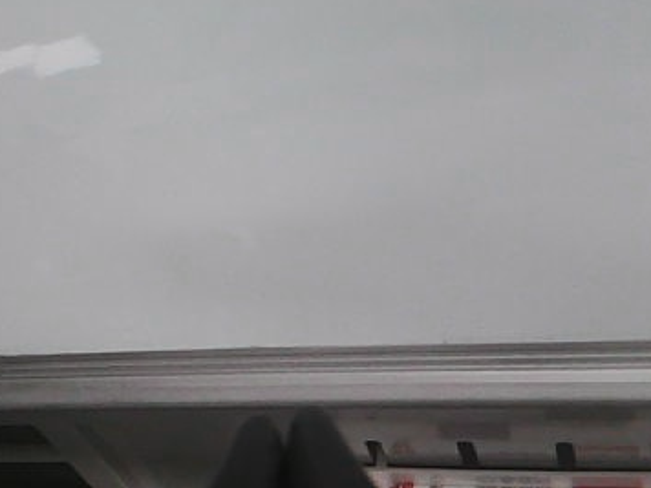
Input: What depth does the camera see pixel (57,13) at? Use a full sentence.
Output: Pixel (57,13) lies at roughly 27.6 centimeters from the camera.
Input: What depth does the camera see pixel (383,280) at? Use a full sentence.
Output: Pixel (383,280) lies at roughly 27.2 centimeters from the camera.
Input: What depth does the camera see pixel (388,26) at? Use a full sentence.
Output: Pixel (388,26) lies at roughly 25.1 centimeters from the camera.
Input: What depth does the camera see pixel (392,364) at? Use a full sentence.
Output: Pixel (392,364) lies at roughly 27.6 centimeters from the camera.
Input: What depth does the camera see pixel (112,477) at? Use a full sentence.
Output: Pixel (112,477) lies at roughly 41.6 centimeters from the camera.
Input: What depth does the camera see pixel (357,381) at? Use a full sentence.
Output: Pixel (357,381) lies at roughly 27.9 centimeters from the camera.
